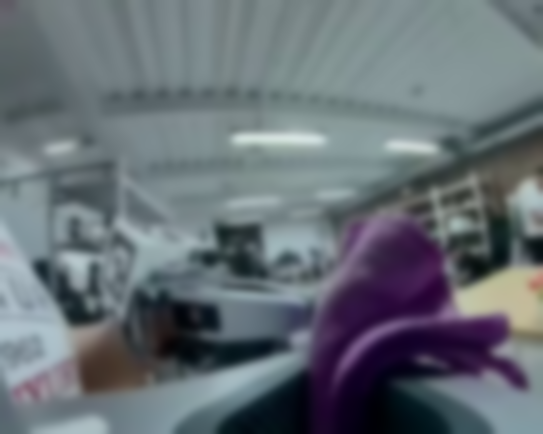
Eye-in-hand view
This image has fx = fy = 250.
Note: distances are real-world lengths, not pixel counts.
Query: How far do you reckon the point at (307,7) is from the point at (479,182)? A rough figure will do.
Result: 4.4 meters
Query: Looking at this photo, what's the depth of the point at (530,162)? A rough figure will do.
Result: 2.7 meters
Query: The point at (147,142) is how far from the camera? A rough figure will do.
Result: 3.6 meters
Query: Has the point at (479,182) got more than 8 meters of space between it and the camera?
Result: No
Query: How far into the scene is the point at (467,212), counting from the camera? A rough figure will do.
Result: 3.9 meters
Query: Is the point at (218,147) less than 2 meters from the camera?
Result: No
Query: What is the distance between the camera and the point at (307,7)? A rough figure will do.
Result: 1.6 meters
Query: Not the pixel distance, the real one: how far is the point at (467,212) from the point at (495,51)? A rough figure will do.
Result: 3.2 meters
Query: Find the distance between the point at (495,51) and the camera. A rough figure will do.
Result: 1.7 meters
